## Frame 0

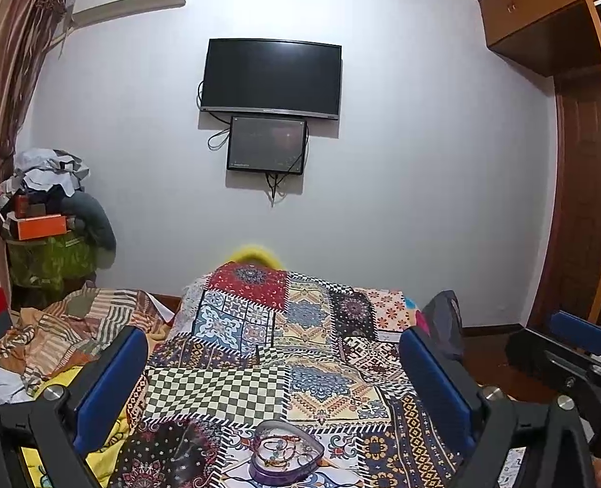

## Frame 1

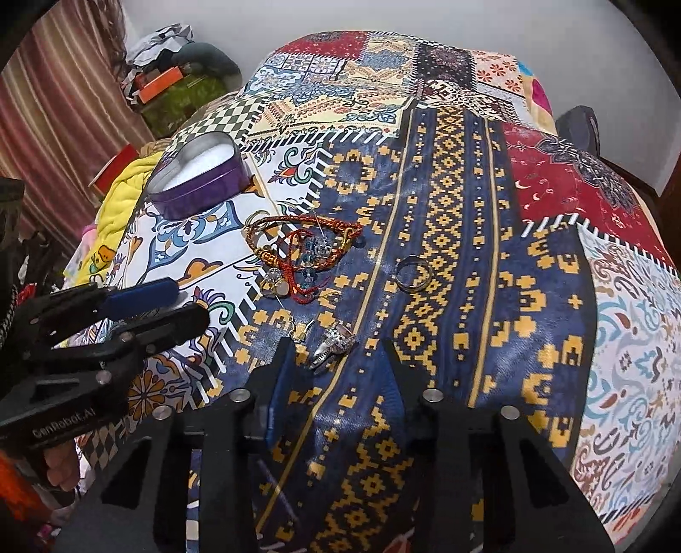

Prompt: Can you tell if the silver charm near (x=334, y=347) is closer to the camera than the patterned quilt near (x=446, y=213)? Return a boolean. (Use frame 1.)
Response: True

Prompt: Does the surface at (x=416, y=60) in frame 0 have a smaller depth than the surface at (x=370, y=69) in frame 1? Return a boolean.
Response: False

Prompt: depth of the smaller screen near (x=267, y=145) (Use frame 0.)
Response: 1.51 m.

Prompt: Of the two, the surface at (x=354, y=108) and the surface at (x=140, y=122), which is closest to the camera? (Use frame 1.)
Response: The surface at (x=354, y=108).

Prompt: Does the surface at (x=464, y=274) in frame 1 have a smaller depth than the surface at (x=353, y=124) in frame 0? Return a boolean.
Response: True

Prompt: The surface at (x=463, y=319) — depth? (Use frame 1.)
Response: 0.10 m.

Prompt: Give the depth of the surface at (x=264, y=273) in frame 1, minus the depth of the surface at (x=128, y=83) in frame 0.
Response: -1.26 m.

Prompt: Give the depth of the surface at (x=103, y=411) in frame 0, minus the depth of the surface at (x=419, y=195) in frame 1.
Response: -0.11 m.

